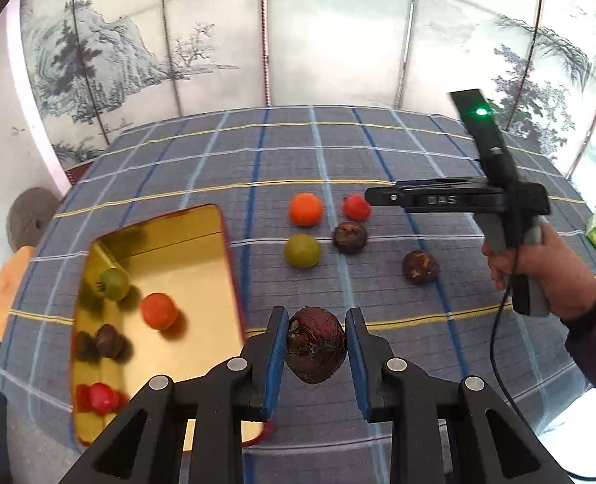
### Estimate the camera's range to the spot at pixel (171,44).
The spot at pixel (171,44) appears at a camera distance of 77.9 cm.

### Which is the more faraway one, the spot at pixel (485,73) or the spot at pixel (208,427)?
For the spot at pixel (485,73) versus the spot at pixel (208,427), the deeper object is the spot at pixel (485,73).

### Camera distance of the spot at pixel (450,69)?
The camera sees the spot at pixel (450,69) at a depth of 68.5 cm.

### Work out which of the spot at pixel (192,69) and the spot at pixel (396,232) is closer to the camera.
Checking the spot at pixel (192,69) against the spot at pixel (396,232), the one with less depth is the spot at pixel (396,232).

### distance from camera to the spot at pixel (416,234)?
The distance from the camera to the spot at pixel (416,234) comes out to 30.3 cm.

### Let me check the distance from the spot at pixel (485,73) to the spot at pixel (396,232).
From the spot at pixel (485,73) to the spot at pixel (396,232) it is 90.8 cm.

